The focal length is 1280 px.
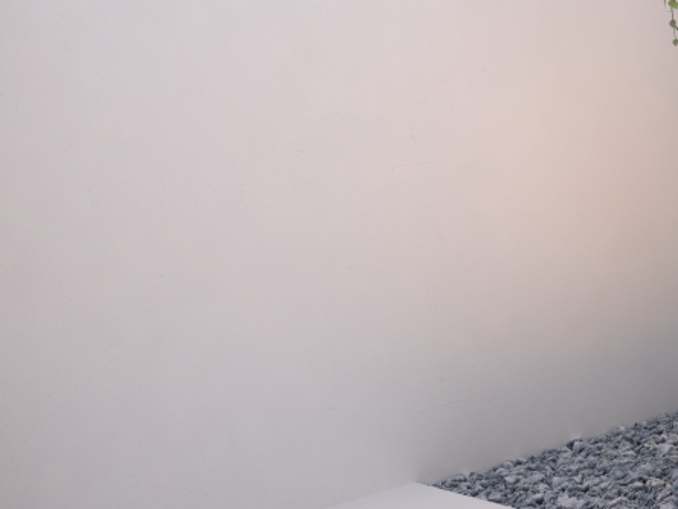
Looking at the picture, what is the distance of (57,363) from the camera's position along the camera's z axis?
4336 mm

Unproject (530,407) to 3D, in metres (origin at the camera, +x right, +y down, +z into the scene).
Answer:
(0.71, 0.59, 5.01)

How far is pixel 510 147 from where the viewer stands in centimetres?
496

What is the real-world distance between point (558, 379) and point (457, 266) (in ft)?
2.06

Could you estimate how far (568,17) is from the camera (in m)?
5.06

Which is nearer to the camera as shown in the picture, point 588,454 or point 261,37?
point 261,37

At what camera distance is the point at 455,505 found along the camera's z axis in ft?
14.4

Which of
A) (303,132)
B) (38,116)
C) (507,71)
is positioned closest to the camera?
(38,116)

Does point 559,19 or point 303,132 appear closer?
point 303,132

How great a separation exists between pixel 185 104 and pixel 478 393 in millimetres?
1434

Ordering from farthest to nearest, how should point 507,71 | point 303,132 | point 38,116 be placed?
1. point 507,71
2. point 303,132
3. point 38,116

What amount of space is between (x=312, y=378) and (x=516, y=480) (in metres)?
0.79

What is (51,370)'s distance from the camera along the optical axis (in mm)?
4328

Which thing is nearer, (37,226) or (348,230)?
(37,226)

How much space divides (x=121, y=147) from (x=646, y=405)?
222cm

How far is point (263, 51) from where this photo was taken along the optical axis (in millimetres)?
4576

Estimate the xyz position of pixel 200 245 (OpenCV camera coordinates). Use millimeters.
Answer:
(-400, -27, 4502)

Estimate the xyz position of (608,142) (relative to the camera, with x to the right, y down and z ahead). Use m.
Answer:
(1.01, -0.45, 5.15)

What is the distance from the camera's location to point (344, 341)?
4.70 m

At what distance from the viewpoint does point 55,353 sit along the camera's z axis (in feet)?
14.2

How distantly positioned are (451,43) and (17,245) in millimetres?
1545

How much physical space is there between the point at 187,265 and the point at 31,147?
1.80ft

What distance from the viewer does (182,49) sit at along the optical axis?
447cm
